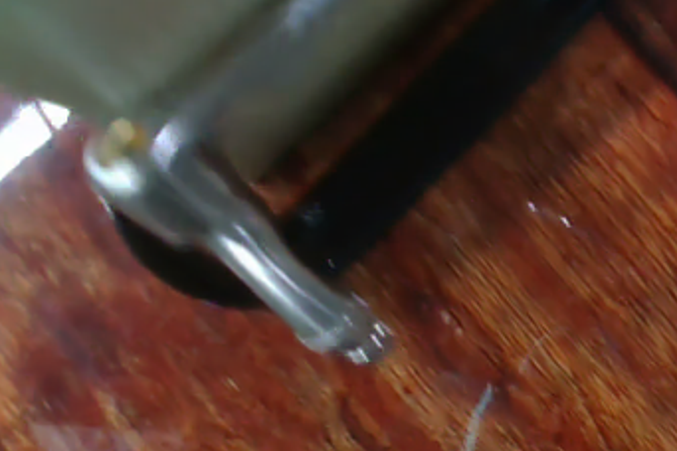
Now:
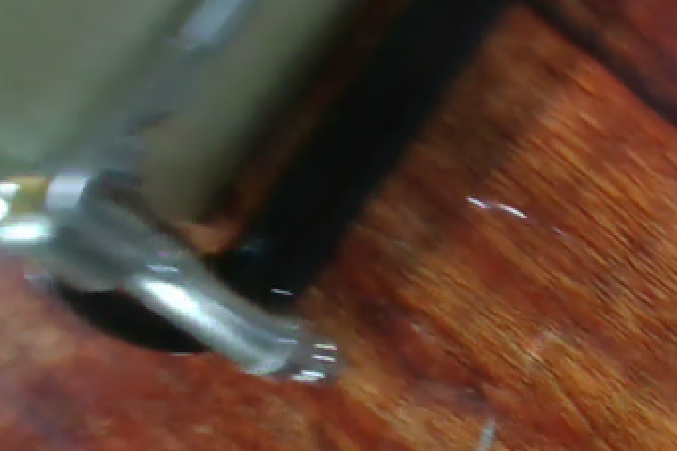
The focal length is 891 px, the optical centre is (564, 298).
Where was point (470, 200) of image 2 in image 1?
[527, 206]
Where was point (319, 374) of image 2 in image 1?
[366, 354]
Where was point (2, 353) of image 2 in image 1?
[48, 276]
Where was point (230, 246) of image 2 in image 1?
[289, 211]
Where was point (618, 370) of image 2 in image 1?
[642, 396]
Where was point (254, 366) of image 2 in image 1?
[312, 338]
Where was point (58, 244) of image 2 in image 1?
[145, 194]
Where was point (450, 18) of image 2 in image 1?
[539, 27]
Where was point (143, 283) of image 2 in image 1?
[222, 244]
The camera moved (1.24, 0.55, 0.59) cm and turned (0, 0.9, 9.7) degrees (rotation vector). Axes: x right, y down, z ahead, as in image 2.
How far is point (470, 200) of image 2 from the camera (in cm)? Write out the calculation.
Match in image 1: (527, 206)
Lens distortion: small
Corrected for the turn = (527, 206) rotated by (0, -0.9, -9.7) degrees = (498, 215)
Shift in x = 498 − 470 = 28 px
Pixels from centre = 498 − 564 = -66 px
Depth = (focal length × move right − pixels from centre × move ahead) ÷ shift = (891 × 1.24 − (-66) × 0.59) ÷ 28 = (1104.84 − (-38.94)) ÷ 28 = 1143.78 ÷ 28 = 40.8 cm
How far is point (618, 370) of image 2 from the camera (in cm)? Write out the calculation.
Match in image 1: (642, 396)
Lens distortion: small
Corrected for the turn = (642, 396) rotated by (0, -0.9, -9.7) degrees = (643, 383)
Shift in x = 643 − 618 = 25 px
Pixels from centre = 643 − 564 = 79 px
Depth = (focal length × move right − pixels from centre × move ahead) ÷ shift = (891 × 1.24 − 79 × 0.59) ÷ 25 = (1104.84 − 46.61) ÷ 25 = 1058.23 ÷ 25 = 42.3 cm
